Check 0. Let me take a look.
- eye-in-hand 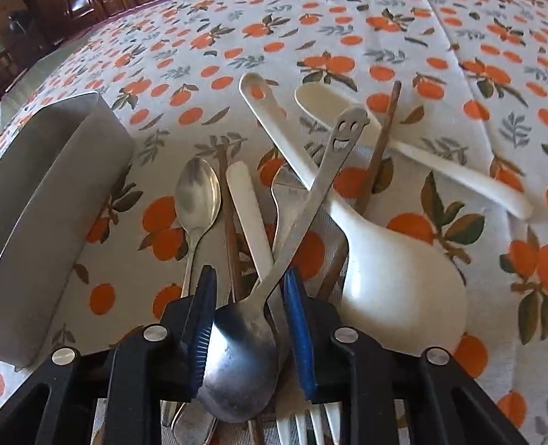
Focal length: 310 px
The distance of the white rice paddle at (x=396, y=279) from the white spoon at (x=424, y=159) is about 8.4cm.
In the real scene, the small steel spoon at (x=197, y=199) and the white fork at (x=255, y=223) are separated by 4.4cm, point to point.
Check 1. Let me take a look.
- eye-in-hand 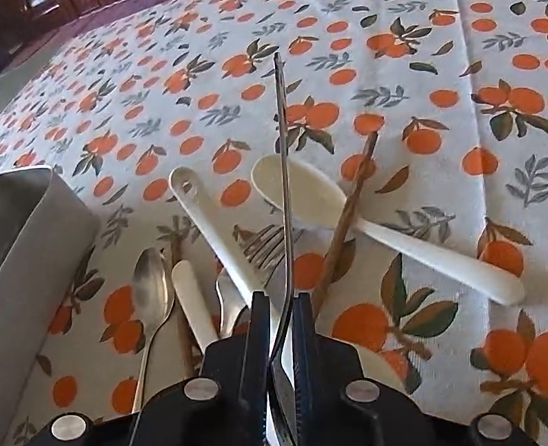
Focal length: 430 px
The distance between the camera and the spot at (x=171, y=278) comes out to 22.6cm.
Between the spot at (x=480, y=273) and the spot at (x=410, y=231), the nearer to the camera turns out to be the spot at (x=480, y=273).
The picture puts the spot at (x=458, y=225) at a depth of 19.4cm.
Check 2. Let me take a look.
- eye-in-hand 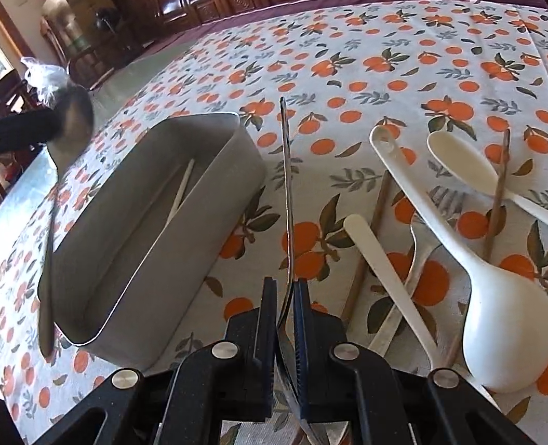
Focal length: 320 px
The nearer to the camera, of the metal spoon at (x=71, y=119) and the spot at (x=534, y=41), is the metal spoon at (x=71, y=119).
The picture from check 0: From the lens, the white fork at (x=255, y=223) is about 14.5cm away.
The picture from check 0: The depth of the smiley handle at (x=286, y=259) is 12.8cm.
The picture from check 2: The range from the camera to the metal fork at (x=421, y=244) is 17.5cm.
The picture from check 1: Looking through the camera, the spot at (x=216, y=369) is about 8.9cm away.
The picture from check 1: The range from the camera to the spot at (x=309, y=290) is 20.2cm.
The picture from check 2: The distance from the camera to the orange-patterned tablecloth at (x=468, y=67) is 26.2cm.
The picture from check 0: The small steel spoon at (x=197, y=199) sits 16.9cm from the camera.
